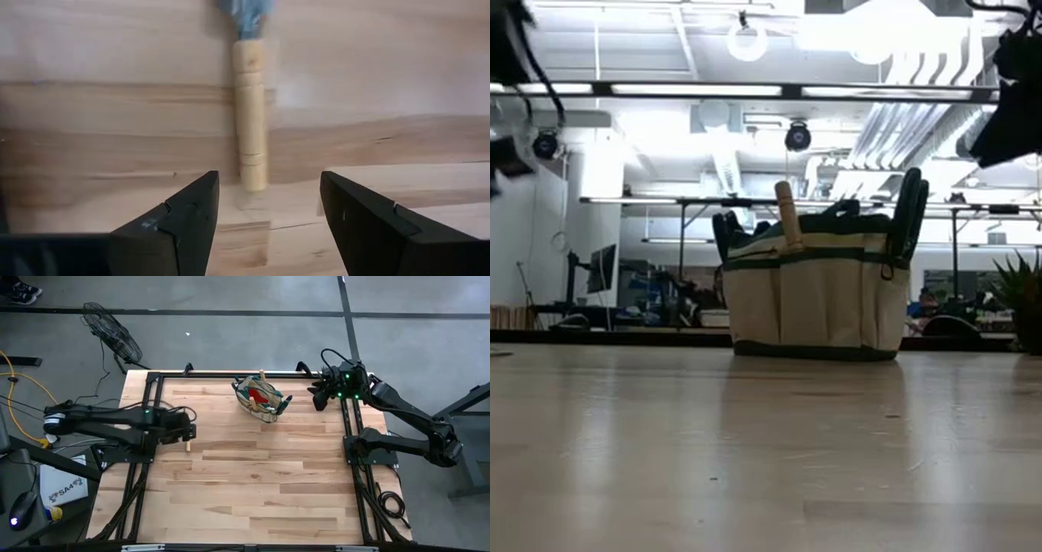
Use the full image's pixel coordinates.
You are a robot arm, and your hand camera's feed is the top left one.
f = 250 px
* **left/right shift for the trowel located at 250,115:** 8 mm to the left
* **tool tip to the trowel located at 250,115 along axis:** 57 mm
